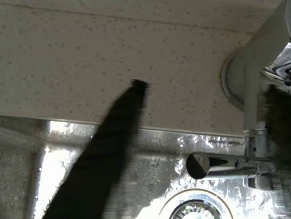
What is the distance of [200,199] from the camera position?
437 millimetres

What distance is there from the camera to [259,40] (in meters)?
0.163

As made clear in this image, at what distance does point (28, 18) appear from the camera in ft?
0.846

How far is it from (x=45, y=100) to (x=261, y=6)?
188mm

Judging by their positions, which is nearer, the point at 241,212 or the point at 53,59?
the point at 53,59

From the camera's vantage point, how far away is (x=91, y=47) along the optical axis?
25.4 cm

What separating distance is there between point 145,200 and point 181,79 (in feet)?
0.824

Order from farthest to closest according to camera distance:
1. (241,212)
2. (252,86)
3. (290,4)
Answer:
(241,212)
(252,86)
(290,4)

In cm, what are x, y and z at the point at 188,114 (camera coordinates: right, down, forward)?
(3.8, 0.4, 24.6)

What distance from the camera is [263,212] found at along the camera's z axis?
43.0 cm

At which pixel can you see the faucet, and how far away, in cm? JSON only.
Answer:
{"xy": [280, 74], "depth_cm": 15.1}

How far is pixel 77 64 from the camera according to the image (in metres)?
0.252

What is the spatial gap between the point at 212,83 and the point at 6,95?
6.76 inches

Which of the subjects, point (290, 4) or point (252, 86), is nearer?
point (290, 4)

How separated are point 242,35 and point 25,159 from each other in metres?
0.327

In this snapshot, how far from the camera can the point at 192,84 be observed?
248mm

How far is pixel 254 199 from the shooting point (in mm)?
434

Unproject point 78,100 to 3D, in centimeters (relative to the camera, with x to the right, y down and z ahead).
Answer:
(-5.5, -0.7, 24.8)
